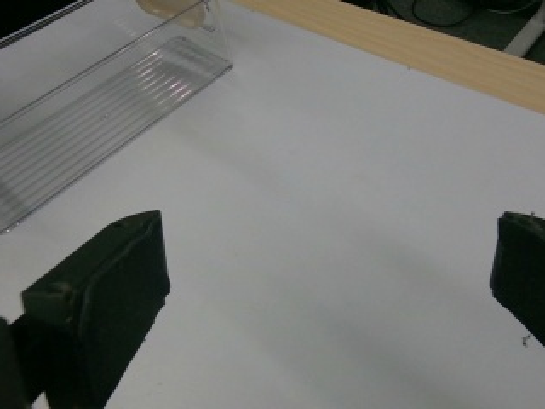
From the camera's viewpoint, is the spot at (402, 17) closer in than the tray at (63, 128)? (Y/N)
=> N
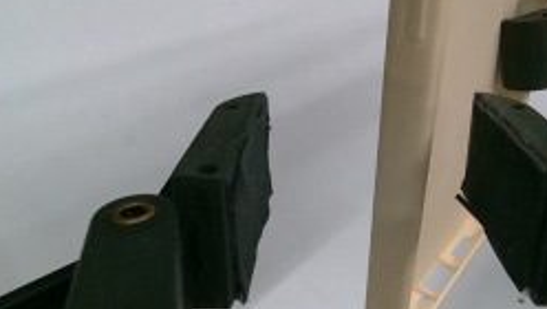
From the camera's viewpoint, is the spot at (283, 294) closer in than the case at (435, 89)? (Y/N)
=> N
